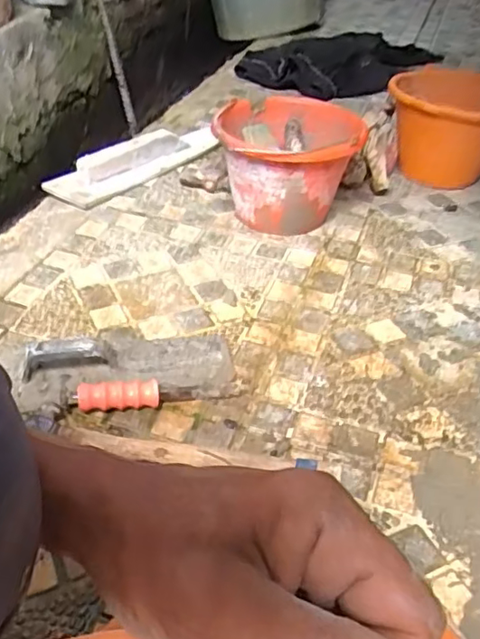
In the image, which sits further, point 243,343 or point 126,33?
point 126,33

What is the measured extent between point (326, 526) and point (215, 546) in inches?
1.35

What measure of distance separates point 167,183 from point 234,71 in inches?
28.09

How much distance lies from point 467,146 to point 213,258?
1.800 feet

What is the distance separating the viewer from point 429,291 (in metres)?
0.910

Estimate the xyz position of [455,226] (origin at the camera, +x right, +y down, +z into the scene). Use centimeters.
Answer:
(38.2, -16.3, 107.8)

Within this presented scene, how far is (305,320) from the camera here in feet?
2.724

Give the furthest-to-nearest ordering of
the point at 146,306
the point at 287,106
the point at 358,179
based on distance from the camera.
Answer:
the point at 358,179, the point at 287,106, the point at 146,306

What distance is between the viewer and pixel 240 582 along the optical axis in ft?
0.543

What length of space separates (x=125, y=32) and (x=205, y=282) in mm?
1087

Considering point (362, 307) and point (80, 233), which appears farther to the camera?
point (80, 233)

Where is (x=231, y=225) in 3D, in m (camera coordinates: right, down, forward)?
(-0.015, -0.164, 1.051)

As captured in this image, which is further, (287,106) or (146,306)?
(287,106)

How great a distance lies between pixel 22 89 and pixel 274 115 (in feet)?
2.005

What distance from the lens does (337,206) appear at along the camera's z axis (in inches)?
43.52

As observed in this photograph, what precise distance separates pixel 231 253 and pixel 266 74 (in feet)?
2.958

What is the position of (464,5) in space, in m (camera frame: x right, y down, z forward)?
(0.880, -1.230, 2.468)

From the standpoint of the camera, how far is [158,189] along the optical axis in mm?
1144

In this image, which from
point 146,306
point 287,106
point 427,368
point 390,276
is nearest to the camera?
point 427,368

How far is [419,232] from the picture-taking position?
1051mm

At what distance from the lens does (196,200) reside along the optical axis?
3.643ft

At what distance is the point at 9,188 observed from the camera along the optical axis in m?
1.337

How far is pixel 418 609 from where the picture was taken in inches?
6.62
